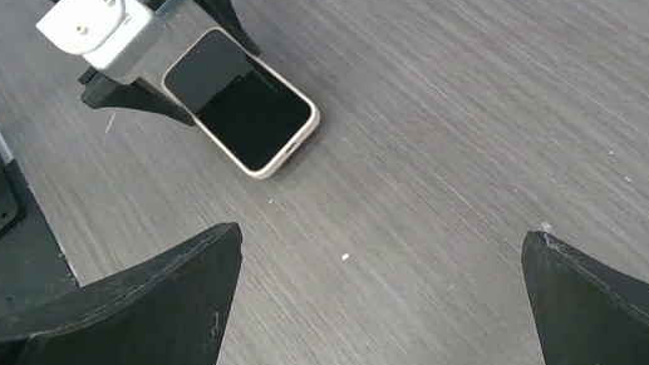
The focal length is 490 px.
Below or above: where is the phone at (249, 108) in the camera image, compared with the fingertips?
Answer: above
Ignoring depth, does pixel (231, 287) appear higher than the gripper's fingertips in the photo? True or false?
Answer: false
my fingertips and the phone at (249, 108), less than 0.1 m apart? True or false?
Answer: false
